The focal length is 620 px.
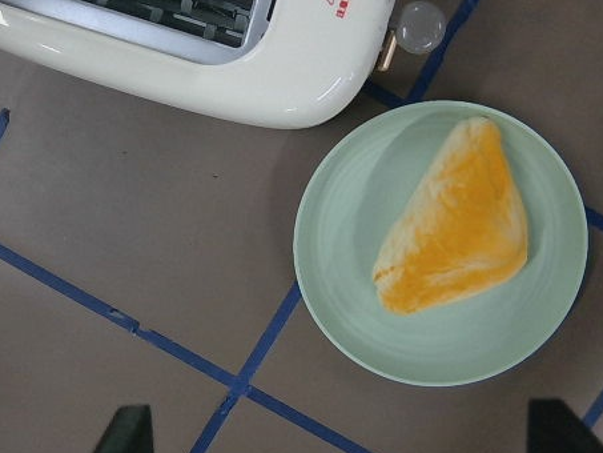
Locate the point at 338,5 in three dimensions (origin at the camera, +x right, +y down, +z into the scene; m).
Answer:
(0.016, -0.096, 0.263)

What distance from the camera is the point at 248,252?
17.59 inches

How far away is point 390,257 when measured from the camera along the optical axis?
411 mm

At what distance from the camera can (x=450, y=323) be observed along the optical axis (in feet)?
1.47

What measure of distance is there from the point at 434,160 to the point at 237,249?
0.15 metres

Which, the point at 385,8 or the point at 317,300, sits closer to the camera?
the point at 385,8

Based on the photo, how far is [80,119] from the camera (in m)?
0.43

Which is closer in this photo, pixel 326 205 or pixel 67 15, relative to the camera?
pixel 67 15

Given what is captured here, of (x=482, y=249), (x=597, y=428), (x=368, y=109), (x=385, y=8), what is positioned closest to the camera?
(x=385, y=8)

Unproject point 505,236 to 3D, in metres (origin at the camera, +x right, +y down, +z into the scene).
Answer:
(0.131, 0.006, 0.397)

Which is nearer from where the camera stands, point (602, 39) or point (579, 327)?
point (602, 39)

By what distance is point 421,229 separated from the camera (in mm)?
397

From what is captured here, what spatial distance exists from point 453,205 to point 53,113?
283mm

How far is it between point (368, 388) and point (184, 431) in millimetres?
142

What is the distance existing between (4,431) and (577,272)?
0.44 m

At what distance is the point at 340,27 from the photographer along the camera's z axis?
265 mm

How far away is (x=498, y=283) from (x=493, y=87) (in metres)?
0.13

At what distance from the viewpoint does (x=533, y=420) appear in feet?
0.48

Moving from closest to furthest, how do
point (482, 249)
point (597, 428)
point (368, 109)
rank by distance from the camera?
point (482, 249), point (368, 109), point (597, 428)

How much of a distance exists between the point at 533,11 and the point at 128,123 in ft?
0.95

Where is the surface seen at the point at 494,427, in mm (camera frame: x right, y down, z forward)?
(142, 147, 465)

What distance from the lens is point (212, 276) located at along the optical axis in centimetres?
45.1

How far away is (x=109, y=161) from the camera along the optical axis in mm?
437
